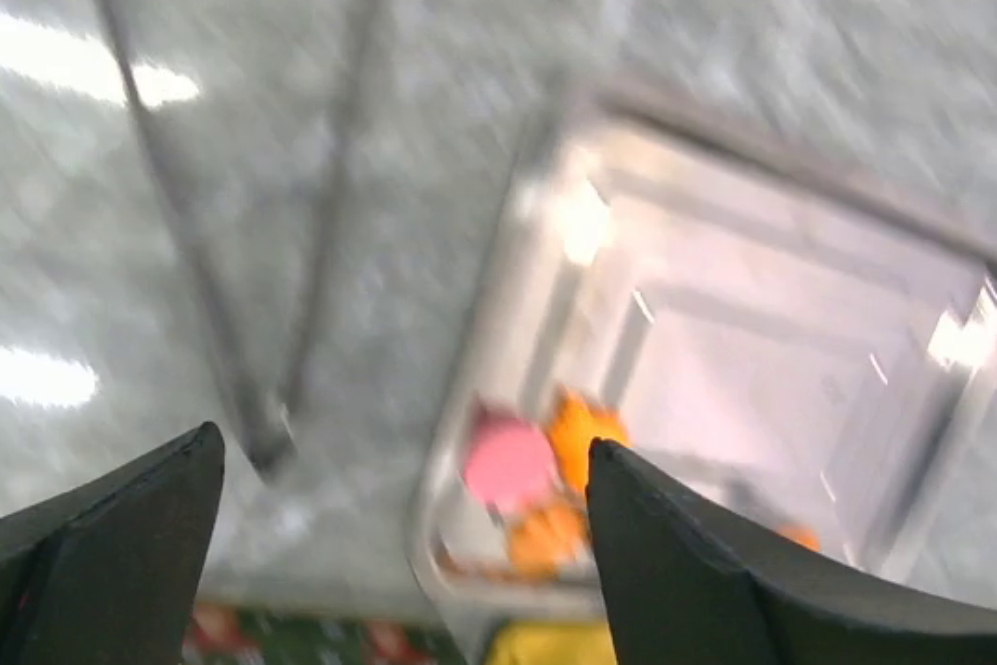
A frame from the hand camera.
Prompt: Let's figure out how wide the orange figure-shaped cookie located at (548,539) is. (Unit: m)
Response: About 0.044 metres, judging by the image.

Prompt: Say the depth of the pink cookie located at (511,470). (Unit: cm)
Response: About 34.1 centimetres.

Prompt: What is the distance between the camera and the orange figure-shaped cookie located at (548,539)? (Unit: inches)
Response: It's roughly 14.2 inches from the lens.

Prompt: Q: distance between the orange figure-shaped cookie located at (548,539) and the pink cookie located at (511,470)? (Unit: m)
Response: Around 0.047 metres.

